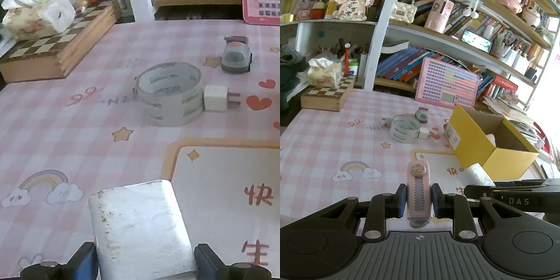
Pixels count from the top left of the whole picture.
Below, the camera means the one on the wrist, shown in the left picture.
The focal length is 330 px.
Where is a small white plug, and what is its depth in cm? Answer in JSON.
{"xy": [219, 98], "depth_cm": 38.3}
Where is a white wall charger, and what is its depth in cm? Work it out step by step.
Position in the image: (140, 236)
Endpoints: (98, 260), (190, 243)
Size in the image = √((190 - 98)² + (260 - 243)²) = 94 px
Physical size ≈ 3.9 cm
Distance from the camera = focal length · physical size / size in the image = 330 · 3.9 / 94 = 13.7 cm
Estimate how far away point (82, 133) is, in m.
0.43
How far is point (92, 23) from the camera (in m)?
0.60
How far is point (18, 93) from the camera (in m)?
0.55
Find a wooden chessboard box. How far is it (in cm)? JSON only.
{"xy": [63, 49], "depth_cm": 52.7}
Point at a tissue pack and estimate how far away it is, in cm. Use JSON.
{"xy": [36, 12], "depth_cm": 54.0}
